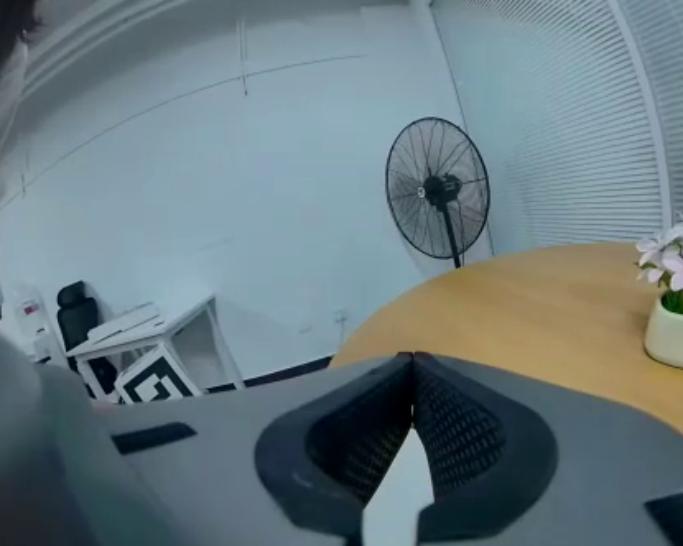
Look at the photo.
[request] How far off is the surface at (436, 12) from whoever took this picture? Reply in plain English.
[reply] The distance between the lens and the surface at (436, 12) is 1.037 metres.
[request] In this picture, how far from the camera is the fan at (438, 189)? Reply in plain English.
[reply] The distance from the camera to the fan at (438, 189) is 1.224 metres.
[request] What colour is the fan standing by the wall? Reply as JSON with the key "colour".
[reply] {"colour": "black"}
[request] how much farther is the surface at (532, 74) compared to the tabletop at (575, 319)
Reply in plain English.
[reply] The front-to-back separation from the tabletop at (575, 319) back to the surface at (532, 74) is 0.306 metres.
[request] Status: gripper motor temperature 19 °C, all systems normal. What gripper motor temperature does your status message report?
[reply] 19 °C
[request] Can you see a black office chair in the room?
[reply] Yes, there is a black office chair on the left side of the view.
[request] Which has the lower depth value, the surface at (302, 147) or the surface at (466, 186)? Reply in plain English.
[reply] For the surface at (302, 147) versus the surface at (466, 186), closer to the camera is the surface at (466, 186).
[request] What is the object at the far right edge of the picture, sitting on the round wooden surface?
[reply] A potted flower plant
